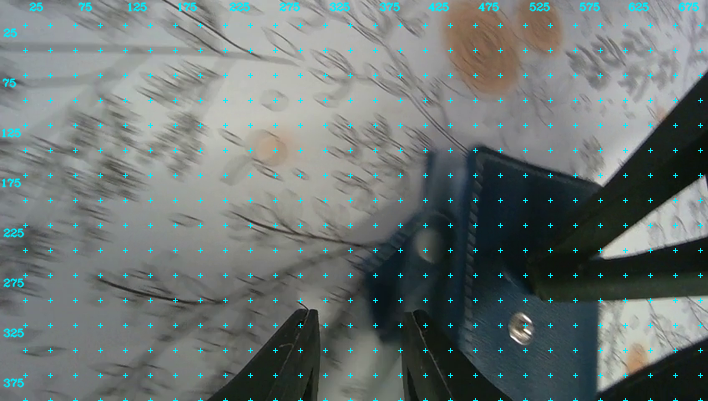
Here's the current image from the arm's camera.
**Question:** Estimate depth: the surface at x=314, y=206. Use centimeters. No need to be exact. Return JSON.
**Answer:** {"result_cm": 10}

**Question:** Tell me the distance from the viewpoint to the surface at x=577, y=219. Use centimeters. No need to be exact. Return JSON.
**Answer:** {"result_cm": 10}

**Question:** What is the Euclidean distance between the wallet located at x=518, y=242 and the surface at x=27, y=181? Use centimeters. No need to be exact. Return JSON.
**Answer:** {"result_cm": 14}

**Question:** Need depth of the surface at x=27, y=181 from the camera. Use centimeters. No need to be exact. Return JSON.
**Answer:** {"result_cm": 8}

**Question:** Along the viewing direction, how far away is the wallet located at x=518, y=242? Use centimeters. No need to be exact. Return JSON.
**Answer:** {"result_cm": 13}

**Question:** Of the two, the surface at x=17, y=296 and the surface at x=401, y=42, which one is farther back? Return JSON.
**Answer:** {"result": "surface at x=401, y=42"}

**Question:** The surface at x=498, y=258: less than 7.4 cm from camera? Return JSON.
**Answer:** {"result": false}

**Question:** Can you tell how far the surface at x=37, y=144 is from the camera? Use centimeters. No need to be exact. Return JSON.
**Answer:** {"result_cm": 8}

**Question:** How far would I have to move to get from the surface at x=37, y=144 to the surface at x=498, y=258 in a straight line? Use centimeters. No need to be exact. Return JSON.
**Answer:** {"result_cm": 13}

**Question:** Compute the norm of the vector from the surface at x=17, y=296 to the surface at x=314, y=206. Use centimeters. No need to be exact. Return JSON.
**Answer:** {"result_cm": 7}

